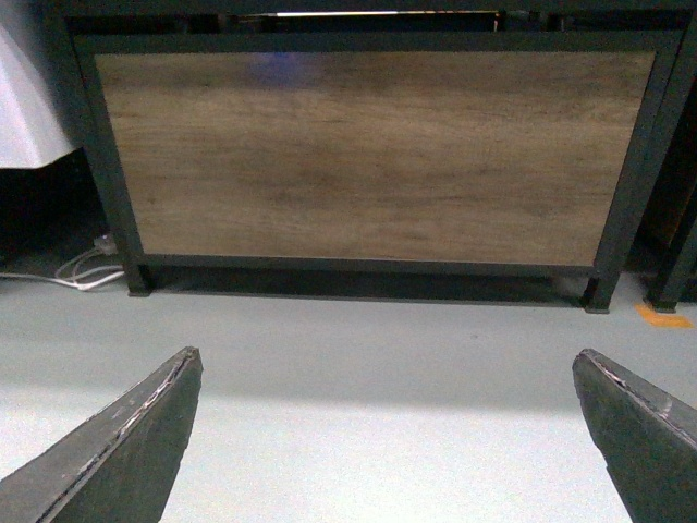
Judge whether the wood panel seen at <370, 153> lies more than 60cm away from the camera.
yes
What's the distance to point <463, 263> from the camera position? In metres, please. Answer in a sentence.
Point <463, 263> sits 0.922m from the camera.
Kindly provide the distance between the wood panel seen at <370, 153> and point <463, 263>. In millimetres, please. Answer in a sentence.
From the wood panel seen at <370, 153> to point <463, 263> it is 309mm.
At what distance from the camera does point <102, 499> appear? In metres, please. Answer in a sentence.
The z-distance from the camera to point <102, 499> is 0.067m.
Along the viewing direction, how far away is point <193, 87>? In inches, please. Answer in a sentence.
Measured from the camera, point <193, 87> is 30.2in away.
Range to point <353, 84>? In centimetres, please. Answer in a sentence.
Point <353, 84> lies at roughly 74.8cm from the camera.
